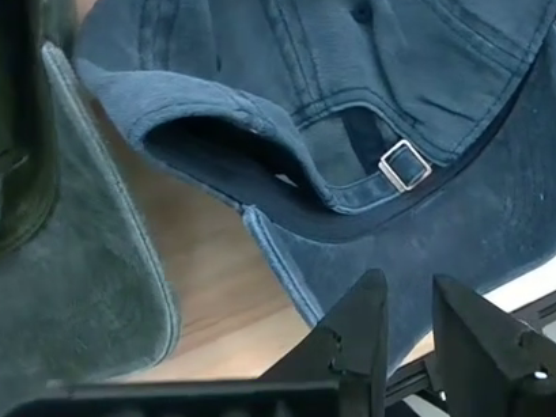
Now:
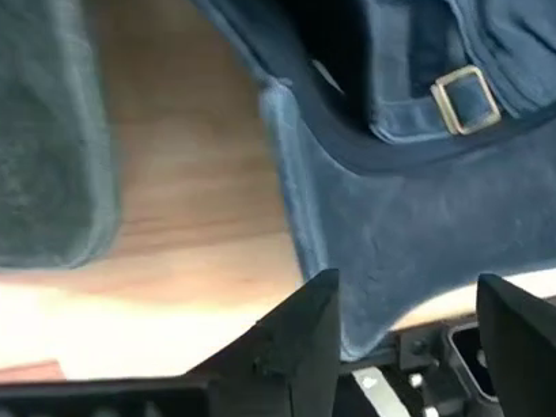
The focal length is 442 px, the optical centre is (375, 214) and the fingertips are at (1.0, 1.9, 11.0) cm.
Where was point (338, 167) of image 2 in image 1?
[314, 243]
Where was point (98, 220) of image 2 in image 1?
[168, 324]
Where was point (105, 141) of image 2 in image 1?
[160, 271]
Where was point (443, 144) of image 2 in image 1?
[398, 202]
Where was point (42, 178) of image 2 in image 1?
[127, 305]
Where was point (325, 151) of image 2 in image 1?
[298, 235]
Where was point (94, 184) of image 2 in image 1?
[161, 299]
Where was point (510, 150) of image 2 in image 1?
[452, 190]
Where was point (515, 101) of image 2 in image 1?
[439, 155]
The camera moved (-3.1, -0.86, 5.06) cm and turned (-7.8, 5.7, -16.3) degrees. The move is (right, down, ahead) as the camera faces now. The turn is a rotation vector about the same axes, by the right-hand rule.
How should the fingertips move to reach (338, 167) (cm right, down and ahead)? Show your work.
Same point in image 1: (314, 243)
Lens distortion: small
With the camera's turn undone = (314, 243) rotated by (7.8, -5.7, 16.3) degrees = (271, 158)
Parallax in x = 271 - 338 = -67 px
Pixels from centre = 271 - 375 = -104 px
Depth = (focal length × move right - pixels from centre × move ahead) / parallax = (442 × (-3.1) - (-104) × 5.06) / (-67) = (-1370.2 - (-526.24)) / (-67) = -843.96 / (-67) = 12.6 cm
Right of the camera = (x - centre x) × depth / focal length = (338 - 375) × 12.6 / 442 = -1.1 cm
Down from the camera = (y - centre y) × depth / focal length = (167 - 214) × 12.6 / 442 = -1.3 cm
Offset = (right, down, depth) - fingertips = (-1.1, -1.3, 12.6) - (1.0, 1.9, 11.0) = (-2.1, -3.2, 1.6) cm
Is that point where the fingertips would close? no
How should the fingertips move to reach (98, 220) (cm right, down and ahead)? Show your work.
Same point in image 1: (168, 324)
Lens distortion: small
With the camera's turn undone = (168, 324) rotated by (7.8, -5.7, 16.3) degrees = (100, 196)
Parallax in y = 196 - 220 = -24 px
Pixels from centre = 196 - 214 = -18 px
Depth = (focal length × move down - pixels from centre × move ahead) / parallax = (442 × (-0.86) - (-18) × 5.06) / (-24) = (-380.12 - (-91.08)) / (-24) = -289.04 / (-24) = 12.0 cm
Right of the camera = (x - centre x) × depth / focal length = (98 - 375) × 12.0 / 442 = -7.5 cm
Down from the camera = (y - centre y) × depth / focal length = (220 - 214) × 12.0 / 442 = 0.2 cm
Offset = (right, down, depth) - fingertips = (-7.5, 0.2, 12.0) - (1.0, 1.9, 11.0) = (-8.5, -1.7, 1.0) cm
Is that point where the fingertips would close? no
